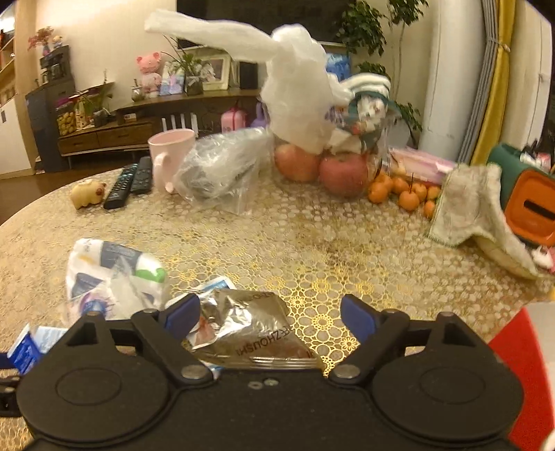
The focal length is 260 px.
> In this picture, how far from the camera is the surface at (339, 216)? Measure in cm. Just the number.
37.0
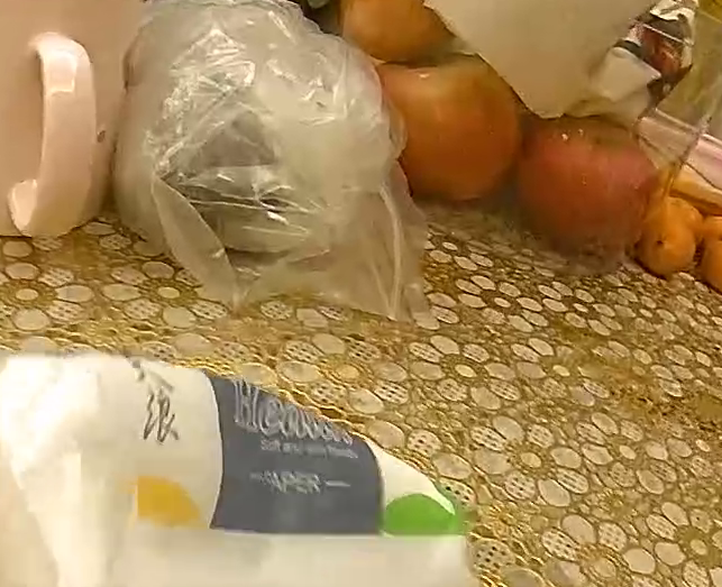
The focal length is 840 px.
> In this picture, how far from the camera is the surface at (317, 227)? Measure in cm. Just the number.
29.9
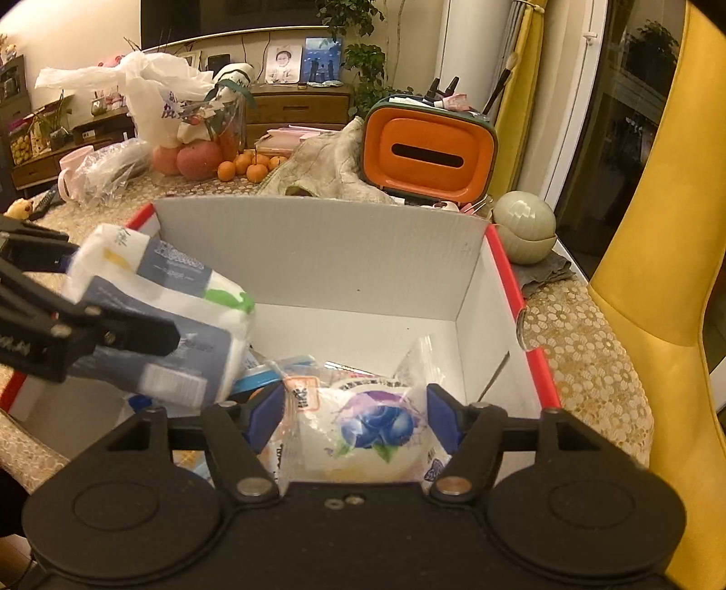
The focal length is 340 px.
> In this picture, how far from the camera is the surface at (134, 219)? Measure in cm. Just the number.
21.8
